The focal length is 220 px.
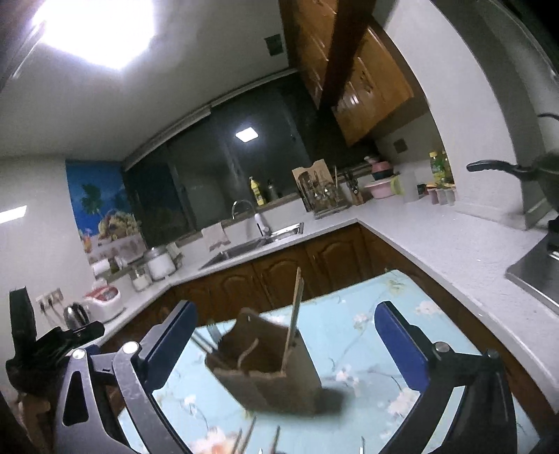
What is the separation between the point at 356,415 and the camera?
0.225 meters

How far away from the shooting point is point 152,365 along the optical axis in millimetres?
59

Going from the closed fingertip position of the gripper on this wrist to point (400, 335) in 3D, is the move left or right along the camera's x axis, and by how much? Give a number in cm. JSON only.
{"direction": "right", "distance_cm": 4.8}

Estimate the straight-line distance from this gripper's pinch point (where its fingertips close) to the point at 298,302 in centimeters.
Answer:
14.4

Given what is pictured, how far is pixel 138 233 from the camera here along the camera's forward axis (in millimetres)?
2099

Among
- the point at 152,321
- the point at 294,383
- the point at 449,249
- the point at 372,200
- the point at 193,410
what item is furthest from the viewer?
the point at 372,200

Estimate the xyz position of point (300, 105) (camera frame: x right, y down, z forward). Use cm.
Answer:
(15.5, -127.7, 176.8)

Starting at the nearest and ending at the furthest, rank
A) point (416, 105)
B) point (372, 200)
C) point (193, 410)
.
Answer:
point (193, 410), point (416, 105), point (372, 200)

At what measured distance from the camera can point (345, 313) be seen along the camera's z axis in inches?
19.68

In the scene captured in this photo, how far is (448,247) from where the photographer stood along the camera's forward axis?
17.92 inches

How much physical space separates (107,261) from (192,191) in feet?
3.715

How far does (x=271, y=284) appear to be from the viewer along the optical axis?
1.399 meters

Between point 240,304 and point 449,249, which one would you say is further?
point 240,304

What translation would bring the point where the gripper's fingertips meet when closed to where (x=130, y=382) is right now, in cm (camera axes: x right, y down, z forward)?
(-5.0, 0.9, -8.6)

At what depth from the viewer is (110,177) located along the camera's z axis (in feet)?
5.888

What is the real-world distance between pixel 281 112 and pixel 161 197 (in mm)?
1578

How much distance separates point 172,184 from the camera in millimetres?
2079

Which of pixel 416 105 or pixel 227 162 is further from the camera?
pixel 227 162

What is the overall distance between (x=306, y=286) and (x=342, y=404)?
44.32 inches

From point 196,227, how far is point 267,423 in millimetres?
2116

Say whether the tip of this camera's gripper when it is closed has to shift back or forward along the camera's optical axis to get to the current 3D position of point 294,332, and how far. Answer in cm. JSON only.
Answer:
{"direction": "forward", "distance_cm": 14.3}

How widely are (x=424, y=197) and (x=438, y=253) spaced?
74.0 cm

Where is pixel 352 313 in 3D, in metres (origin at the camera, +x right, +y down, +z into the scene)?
(0.167, 0.181, 0.487)

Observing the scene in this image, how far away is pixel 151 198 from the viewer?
2128mm

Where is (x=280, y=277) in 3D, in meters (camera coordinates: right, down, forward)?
(-0.023, 0.244, 1.381)

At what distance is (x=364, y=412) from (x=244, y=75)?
2306 mm

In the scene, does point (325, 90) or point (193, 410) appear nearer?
point (193, 410)
